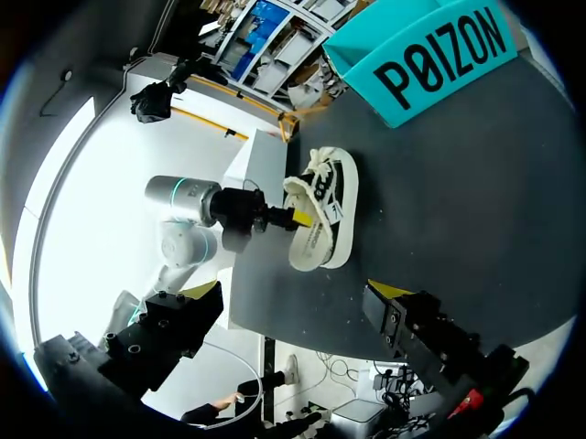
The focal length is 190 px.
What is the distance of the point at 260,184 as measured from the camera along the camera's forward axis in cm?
58.0

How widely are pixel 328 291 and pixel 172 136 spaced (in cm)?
206.5

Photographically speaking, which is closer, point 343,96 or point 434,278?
point 434,278

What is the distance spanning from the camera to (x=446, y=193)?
0.214m

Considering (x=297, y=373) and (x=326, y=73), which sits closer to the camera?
(x=297, y=373)

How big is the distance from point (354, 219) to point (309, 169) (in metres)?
0.128

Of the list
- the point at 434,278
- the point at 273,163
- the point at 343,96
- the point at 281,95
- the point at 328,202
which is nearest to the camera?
the point at 434,278

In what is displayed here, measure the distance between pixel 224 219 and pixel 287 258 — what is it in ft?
0.721

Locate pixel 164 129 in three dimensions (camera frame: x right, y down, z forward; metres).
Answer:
(-1.371, -0.927, 1.551)

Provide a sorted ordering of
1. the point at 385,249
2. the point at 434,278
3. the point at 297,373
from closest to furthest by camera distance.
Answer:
1. the point at 434,278
2. the point at 385,249
3. the point at 297,373

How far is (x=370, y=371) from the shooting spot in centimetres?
70.4

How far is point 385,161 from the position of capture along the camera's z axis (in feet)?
1.064

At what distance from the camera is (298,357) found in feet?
4.241

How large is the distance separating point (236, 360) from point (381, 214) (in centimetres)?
180.3

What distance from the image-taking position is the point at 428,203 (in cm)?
23.7

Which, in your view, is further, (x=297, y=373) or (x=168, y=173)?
(x=168, y=173)

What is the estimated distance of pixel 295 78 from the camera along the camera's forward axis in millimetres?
2065

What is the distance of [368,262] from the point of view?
29.9 cm

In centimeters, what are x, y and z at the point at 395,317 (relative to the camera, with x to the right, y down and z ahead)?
(4.6, 4.6, 7.1)

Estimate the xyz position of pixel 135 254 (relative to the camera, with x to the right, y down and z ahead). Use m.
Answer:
(-1.293, 0.307, 1.156)

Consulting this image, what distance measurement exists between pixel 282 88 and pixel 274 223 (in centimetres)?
264.3

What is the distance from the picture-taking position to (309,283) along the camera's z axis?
0.405 m
